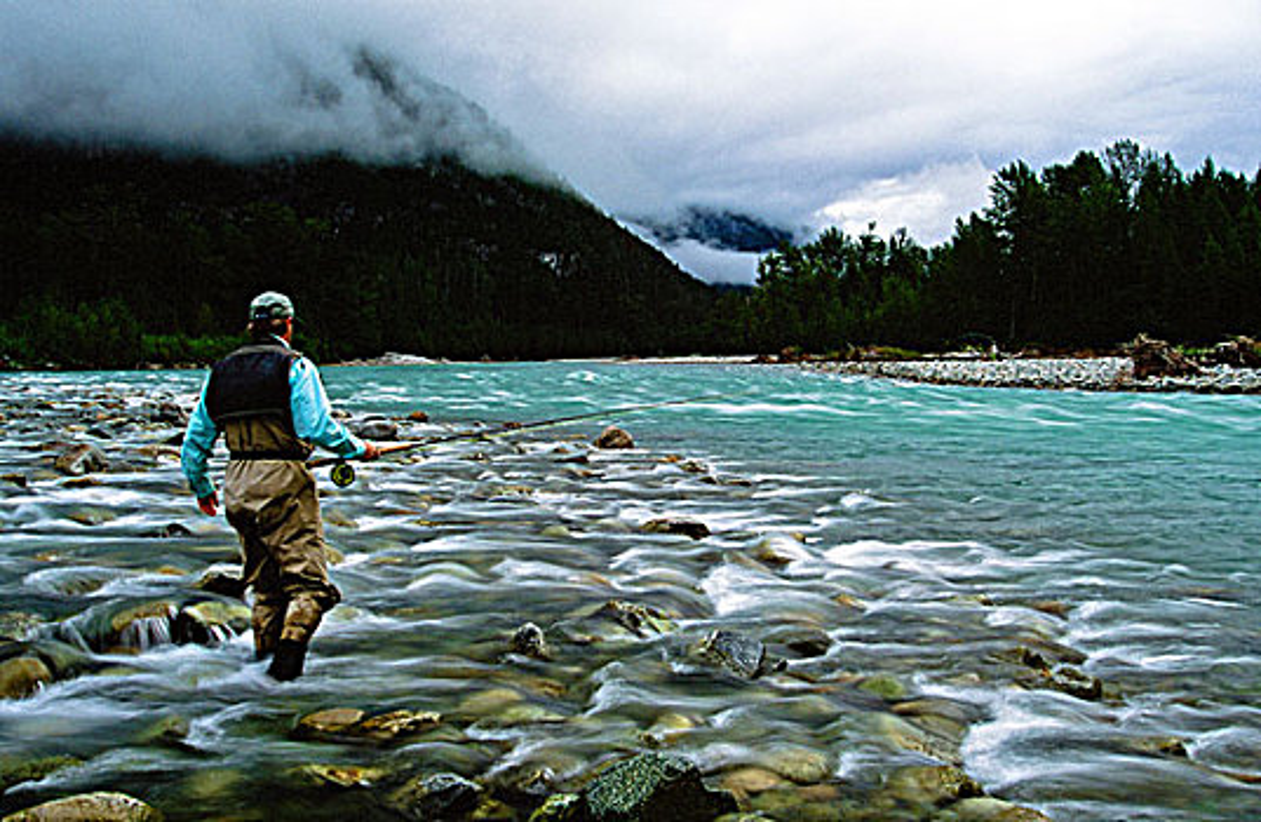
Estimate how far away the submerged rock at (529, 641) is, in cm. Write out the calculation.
Edges: (509, 643), (547, 643)
Physical size ≈ 24.8 cm
Size in pixels = 547 - 509 = 38 px
Focal length ≈ 870 px
Distance from the camera = focal length · physical size / size in pixels = 870 · 24.8 / 38 = 567.8 cm
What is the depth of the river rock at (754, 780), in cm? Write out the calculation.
Edges: (723, 788), (779, 775)
Physical size ≈ 25.7 cm
Size in pixels = √((779 - 723)² + (788 - 775)²) = 57 px
Distance from the camera = focal length · physical size / size in pixels = 870 · 25.7 / 57 = 392.3 cm
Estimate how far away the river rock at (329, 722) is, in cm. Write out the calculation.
Edges: (294, 725), (363, 719)
Physical size ≈ 35.5 cm
Size in pixels = √((363 - 294)² + (725 - 719)²) = 69 px
Distance from the camera = focal length · physical size / size in pixels = 870 · 35.5 / 69 = 447.6 cm
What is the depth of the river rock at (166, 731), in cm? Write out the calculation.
Edges: (138, 733), (188, 736)
Physical size ≈ 25.6 cm
Size in pixels = √((188 - 138)² + (736 - 733)²) = 50 px
Distance from the camera = focal length · physical size / size in pixels = 870 · 25.6 / 50 = 445.4 cm
